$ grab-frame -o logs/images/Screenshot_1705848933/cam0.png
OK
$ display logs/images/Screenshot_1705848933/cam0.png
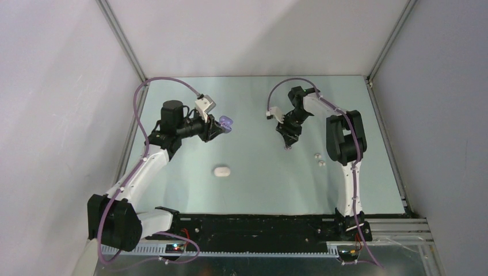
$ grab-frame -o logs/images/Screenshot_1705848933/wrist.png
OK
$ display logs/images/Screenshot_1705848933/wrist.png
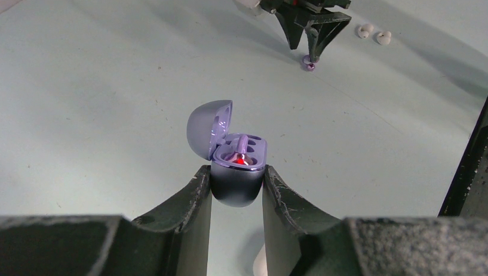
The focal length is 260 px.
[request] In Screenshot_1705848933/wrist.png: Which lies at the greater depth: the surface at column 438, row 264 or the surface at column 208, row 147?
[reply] surface at column 208, row 147
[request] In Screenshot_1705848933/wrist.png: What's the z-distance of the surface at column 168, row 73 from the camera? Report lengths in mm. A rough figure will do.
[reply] 389
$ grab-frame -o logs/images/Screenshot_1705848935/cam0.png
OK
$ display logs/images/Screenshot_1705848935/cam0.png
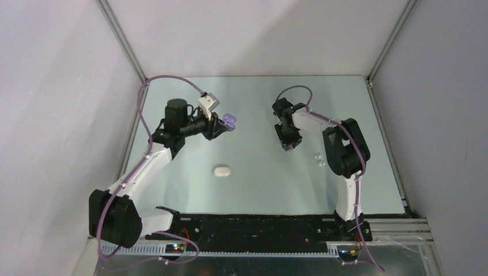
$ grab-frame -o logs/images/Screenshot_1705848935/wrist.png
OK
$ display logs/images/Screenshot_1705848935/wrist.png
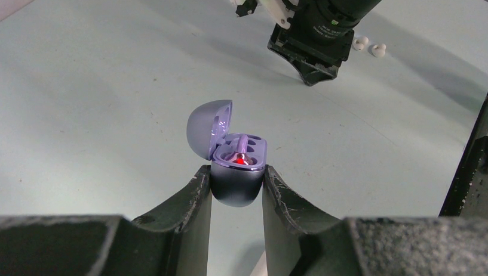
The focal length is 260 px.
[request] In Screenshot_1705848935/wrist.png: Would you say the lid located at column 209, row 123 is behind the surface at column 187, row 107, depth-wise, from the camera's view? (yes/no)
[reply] No
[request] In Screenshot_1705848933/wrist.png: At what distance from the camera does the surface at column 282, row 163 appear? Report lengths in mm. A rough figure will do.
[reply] 362
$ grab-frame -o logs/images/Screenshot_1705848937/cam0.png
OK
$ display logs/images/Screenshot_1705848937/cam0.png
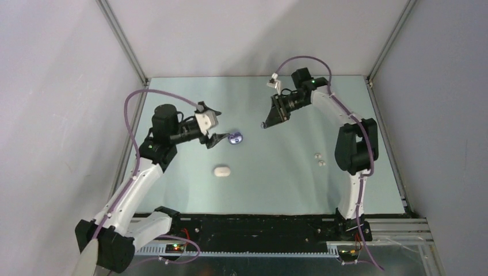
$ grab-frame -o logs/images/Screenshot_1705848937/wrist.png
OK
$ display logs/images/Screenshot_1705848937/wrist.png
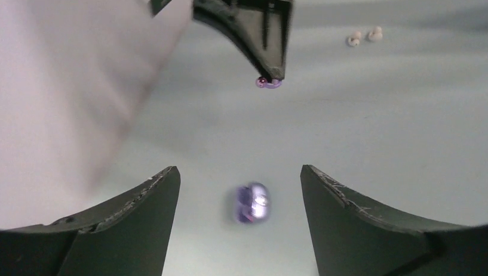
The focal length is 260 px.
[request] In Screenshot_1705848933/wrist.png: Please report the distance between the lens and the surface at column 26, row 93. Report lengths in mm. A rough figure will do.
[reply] 355
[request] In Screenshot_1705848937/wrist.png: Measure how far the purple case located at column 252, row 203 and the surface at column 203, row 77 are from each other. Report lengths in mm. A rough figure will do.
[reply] 334
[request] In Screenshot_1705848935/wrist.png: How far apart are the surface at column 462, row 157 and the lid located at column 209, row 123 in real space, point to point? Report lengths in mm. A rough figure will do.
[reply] 462
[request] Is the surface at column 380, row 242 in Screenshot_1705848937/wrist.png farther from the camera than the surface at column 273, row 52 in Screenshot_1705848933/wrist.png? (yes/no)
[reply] No
